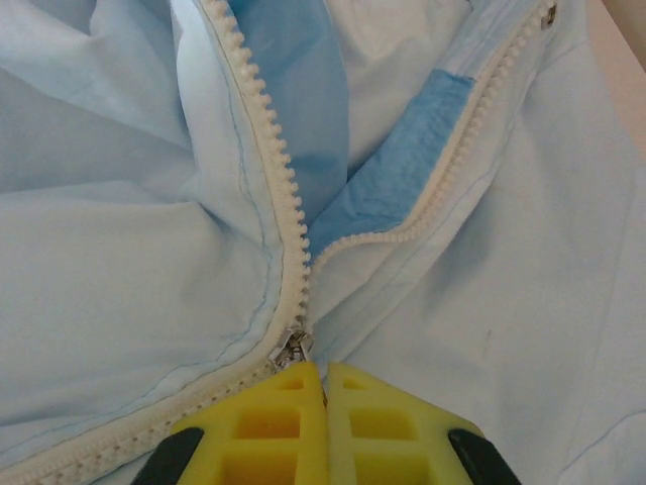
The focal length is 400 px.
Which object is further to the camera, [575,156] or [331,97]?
[575,156]

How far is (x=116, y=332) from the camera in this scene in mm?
124

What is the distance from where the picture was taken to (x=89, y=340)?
0.122 meters

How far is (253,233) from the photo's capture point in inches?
5.07

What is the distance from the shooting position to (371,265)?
0.482 ft

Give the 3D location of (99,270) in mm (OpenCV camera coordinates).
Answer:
(-71, 9, 127)

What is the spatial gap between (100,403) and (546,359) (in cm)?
18.0

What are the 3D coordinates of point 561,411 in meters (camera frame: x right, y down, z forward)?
(0.108, 0.076, 0.176)

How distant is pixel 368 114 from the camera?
169 mm

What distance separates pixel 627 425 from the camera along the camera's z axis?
19.1cm

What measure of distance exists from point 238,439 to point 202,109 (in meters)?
0.092

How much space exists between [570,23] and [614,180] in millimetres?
88

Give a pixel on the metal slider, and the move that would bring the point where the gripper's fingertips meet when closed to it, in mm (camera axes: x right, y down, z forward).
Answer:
(293, 349), offset (-10, 0, 30)

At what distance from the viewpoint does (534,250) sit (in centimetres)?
18.7

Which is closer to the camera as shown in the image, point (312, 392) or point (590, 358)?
point (312, 392)

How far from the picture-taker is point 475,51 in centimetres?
17.4

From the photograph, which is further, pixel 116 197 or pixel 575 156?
pixel 575 156
